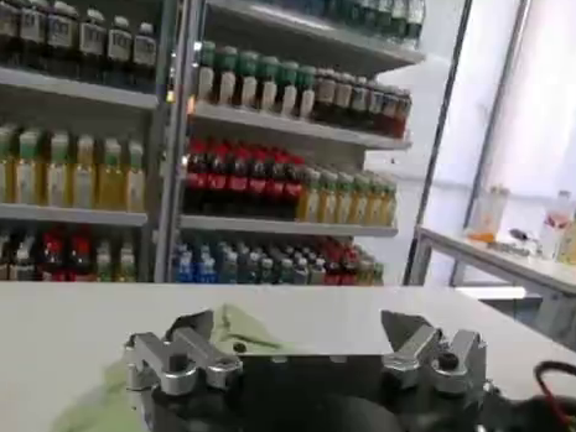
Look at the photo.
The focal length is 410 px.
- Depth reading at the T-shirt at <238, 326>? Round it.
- Roughly 52 centimeters.
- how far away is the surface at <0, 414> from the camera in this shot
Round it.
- 31 centimeters, roughly.
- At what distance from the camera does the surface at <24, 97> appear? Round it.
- Looks like 130 centimeters.
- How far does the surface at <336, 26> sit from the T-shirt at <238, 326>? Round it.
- 129 centimeters or so.
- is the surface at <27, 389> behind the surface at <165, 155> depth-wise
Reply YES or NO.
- NO
